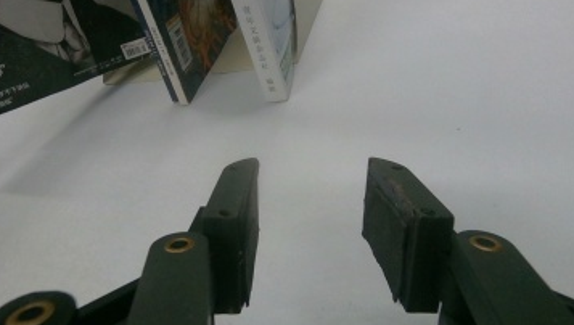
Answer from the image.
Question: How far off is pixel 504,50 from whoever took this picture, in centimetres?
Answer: ~21.9 cm

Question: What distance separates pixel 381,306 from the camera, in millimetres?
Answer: ~135 mm

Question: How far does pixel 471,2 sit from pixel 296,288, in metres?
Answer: ~0.255 m

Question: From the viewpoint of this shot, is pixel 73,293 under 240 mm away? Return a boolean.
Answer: true

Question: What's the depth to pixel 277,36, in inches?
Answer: ~9.2 in

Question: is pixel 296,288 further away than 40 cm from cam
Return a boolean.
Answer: false

